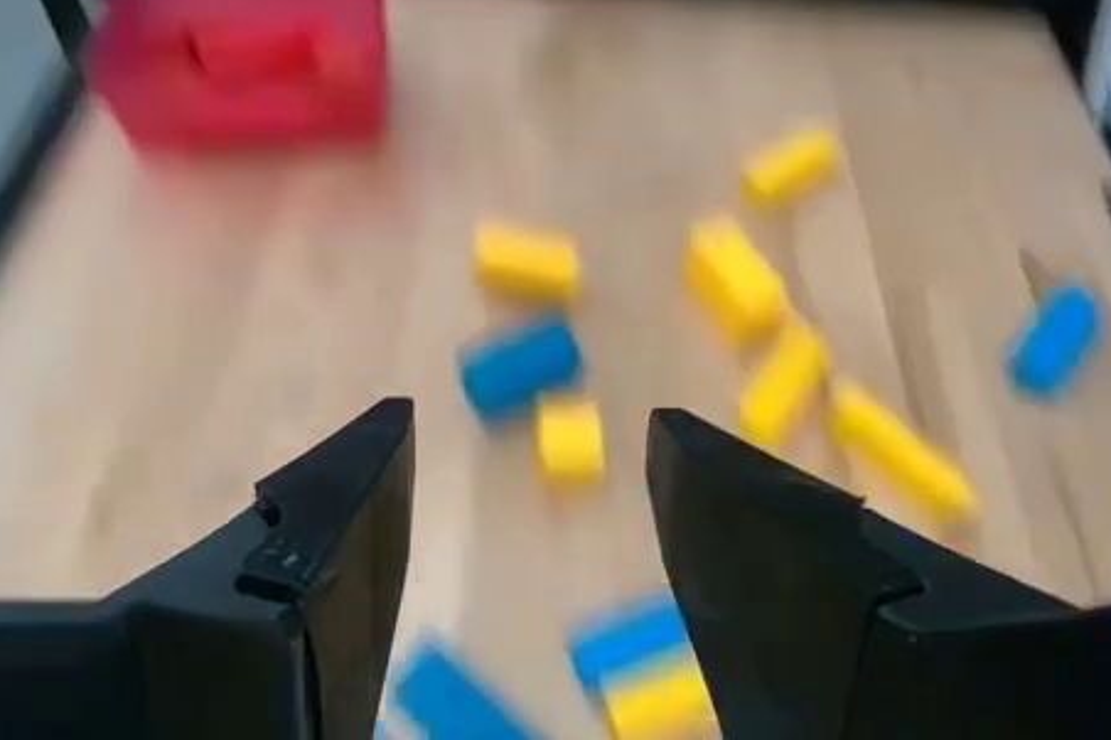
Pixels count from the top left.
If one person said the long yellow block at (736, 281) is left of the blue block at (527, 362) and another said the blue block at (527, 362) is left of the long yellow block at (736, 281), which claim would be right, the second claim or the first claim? the second claim
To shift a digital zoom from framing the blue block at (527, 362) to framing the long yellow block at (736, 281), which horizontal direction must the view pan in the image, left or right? right
